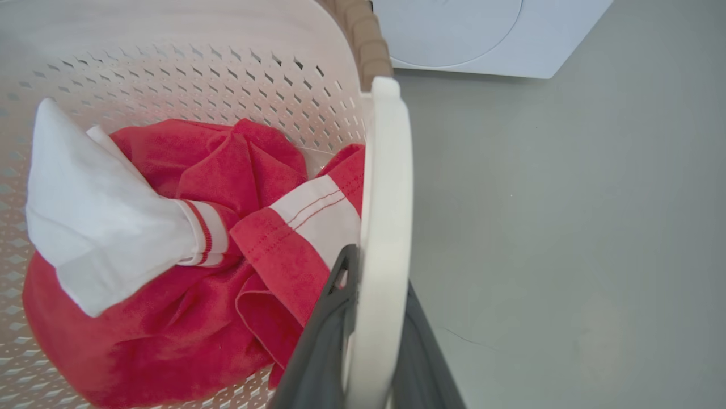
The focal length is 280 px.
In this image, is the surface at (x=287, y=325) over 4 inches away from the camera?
Yes.
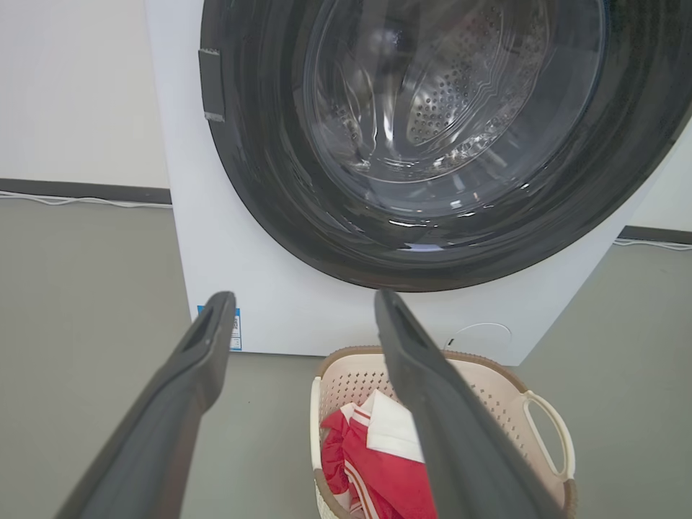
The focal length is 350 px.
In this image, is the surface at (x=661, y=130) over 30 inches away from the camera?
No.
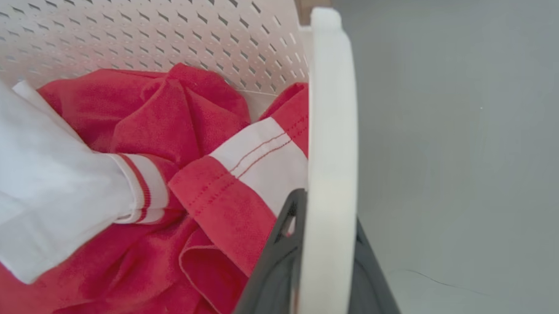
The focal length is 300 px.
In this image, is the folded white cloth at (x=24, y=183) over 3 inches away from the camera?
Yes.
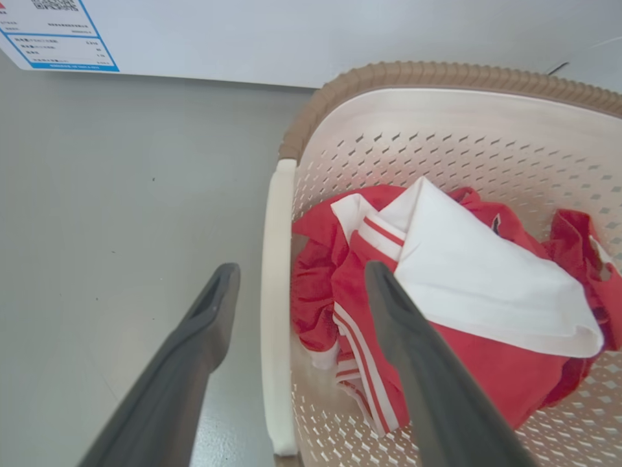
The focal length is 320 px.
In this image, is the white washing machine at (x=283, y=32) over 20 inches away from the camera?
No.
